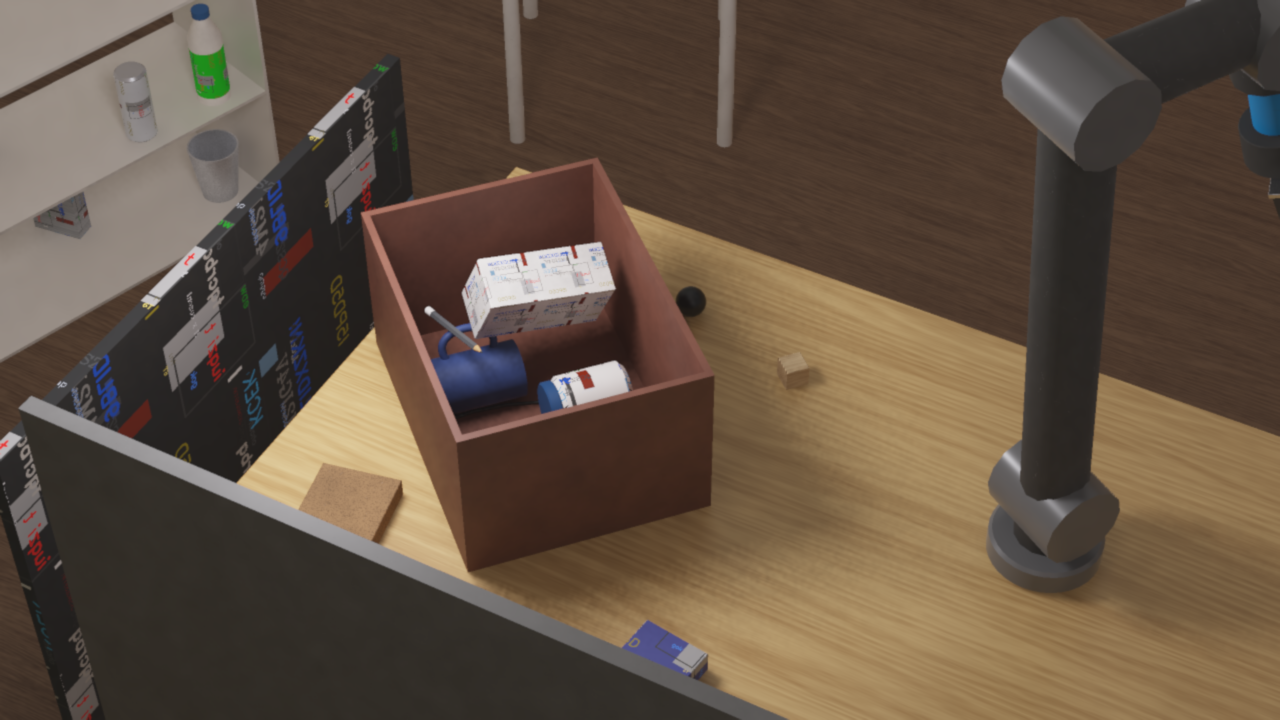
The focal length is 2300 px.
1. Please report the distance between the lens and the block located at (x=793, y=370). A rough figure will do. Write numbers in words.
Two hundred eighty-three centimetres
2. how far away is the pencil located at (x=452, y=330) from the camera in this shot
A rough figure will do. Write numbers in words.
Two hundred seventy-seven centimetres
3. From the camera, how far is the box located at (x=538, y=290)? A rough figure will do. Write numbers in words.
Two hundred seventy-two centimetres
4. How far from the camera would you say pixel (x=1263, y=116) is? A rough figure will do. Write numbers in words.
Two hundred thirty-six centimetres
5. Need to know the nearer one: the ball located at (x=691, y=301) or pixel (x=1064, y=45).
Pixel (x=1064, y=45)
